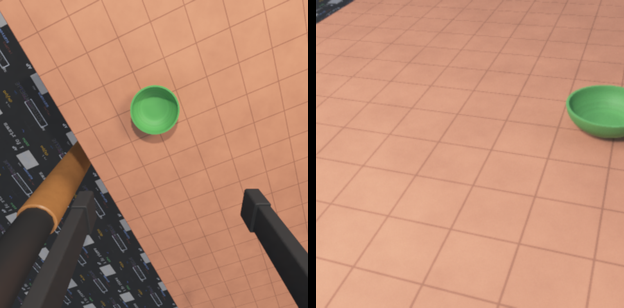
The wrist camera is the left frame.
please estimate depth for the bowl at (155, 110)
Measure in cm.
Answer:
~42.5 centimetres.
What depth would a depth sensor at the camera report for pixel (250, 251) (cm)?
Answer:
~58.1 centimetres.
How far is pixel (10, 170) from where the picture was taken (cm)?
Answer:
~123.9 centimetres.
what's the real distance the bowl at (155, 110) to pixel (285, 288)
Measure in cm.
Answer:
~63.2 centimetres.
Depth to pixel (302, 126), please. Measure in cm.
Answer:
~44.9 centimetres.
